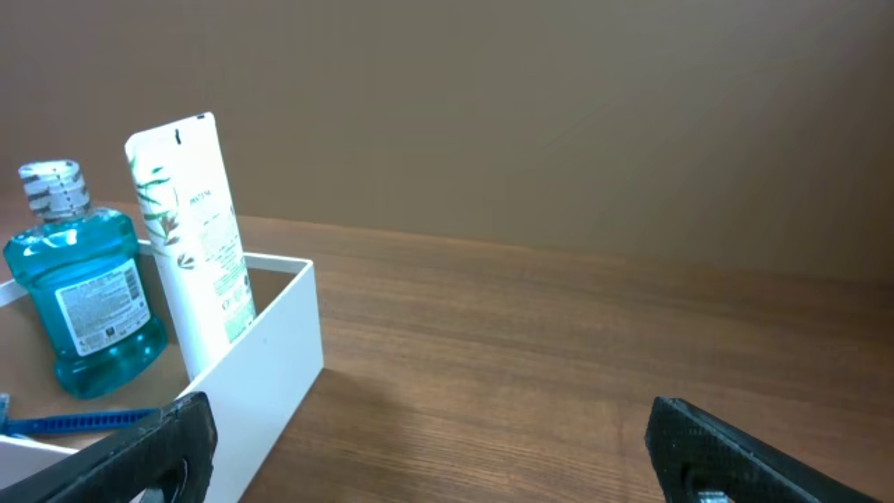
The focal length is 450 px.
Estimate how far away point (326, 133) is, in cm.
60.8
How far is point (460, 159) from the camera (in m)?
0.590
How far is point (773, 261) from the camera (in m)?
0.573
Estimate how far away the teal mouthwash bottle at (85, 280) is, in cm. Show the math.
True size ≈ 17.3 cm
Edge pixels: (35, 164), (129, 381)
Size in the image = sqrt((129 - 35)^2 + (381 - 164)^2) = 236 px
Distance from the camera = focal length * true size / size in the image = 450 * 17.3 / 236 = 33.0 cm
